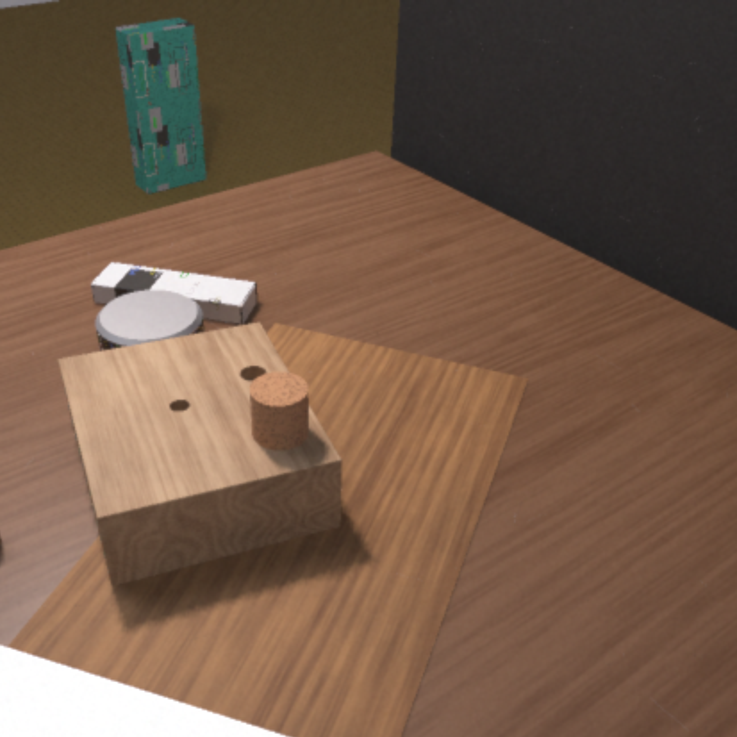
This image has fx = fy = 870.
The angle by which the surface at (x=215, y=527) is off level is 90 deg.
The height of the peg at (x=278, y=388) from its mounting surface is 0.034 meters.
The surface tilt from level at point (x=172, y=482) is 0 deg.
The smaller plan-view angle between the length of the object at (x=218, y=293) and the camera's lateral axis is 12 deg.
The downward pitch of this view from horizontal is 34 deg.
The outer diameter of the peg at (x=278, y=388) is 0.035 meters.
